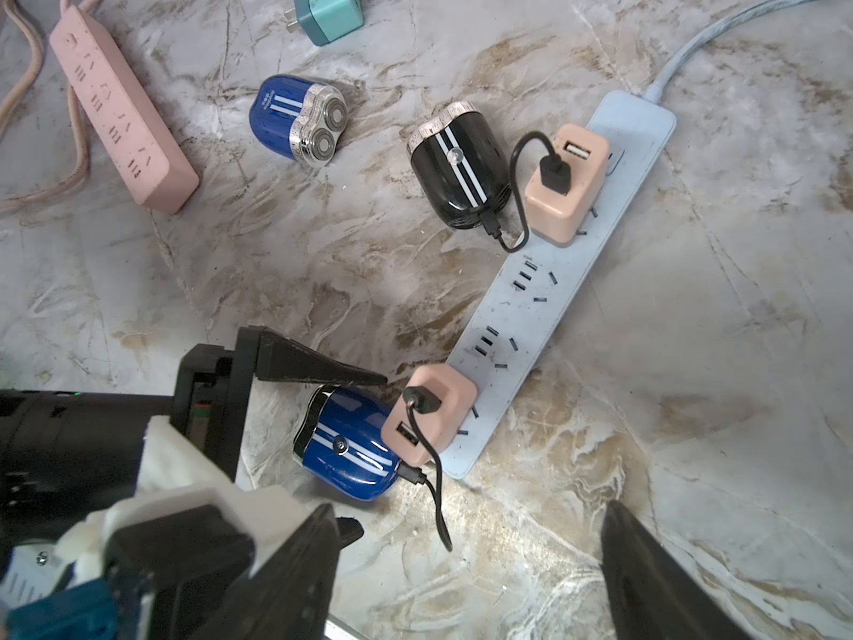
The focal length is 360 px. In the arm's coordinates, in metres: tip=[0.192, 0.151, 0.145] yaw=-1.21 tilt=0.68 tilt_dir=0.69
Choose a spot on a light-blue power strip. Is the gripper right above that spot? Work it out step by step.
Light-blue power strip: at (564, 265)
Spot straight below the gripper: (525, 445)
Error right in the image ≈ 0.027 m
Error up in the image ≈ 0.096 m
Image right, in the arm's axes = (cos(yaw), sin(yaw)) = (cos(-1.21), sin(-1.21)) = (0.353, -0.936)
Image up, in the arm's axes = (-sin(yaw), cos(yaw)) = (0.936, 0.353)
Move = error right · image right + error up · image up = 0.027 · (0.353, -0.936) + 0.096 · (0.936, 0.353) = (0.099, 0.009) m
New position = tip + move = (0.192, 0.151) + (0.099, 0.009) = (0.291, 0.160) m
Length of the move = √(0.099² + 0.009²) = 0.099 m
Lined up (within 0.02 m)? 0.099 ≥ 0.02, so no
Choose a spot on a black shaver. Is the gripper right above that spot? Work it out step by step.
Black shaver: at (460, 166)
Spot straight below the gripper: (525, 445)
Error right in the image ≈ -0.033 m
Error up in the image ≈ 0.157 m
Image right, in the arm's axes = (cos(yaw), sin(yaw)) = (cos(-1.21), sin(-1.21)) = (0.353, -0.936)
Image up, in the arm's axes = (-sin(yaw), cos(yaw)) = (0.936, 0.353)
Move = error right · image right + error up · image up = -0.033 · (0.353, -0.936) + 0.157 · (0.936, 0.353) = (0.135, 0.086) m
New position = tip + move = (0.192, 0.151) + (0.135, 0.086) = (0.327, 0.237) m
Length of the move = √(0.135² + 0.086²) = 0.160 m
Lined up (within 0.02 m)? 0.160 ≥ 0.02, so no
